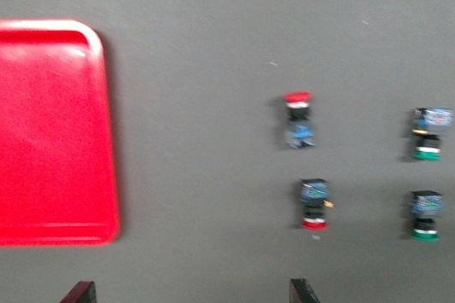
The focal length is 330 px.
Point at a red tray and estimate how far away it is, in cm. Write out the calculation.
Pixel: (26, 131)
Opposite edges: (29, 20), (29, 246)
Size in pixels = 246 - 20 = 226 px
True size ≈ 34.1 cm
Distance = focal length * true size / size in pixels = 330 * 34.1 / 226 = 49.8 cm
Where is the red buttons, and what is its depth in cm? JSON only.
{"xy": [298, 121], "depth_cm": 47.9}
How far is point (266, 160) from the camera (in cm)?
52.6
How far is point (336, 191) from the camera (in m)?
0.540
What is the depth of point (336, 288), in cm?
58.5
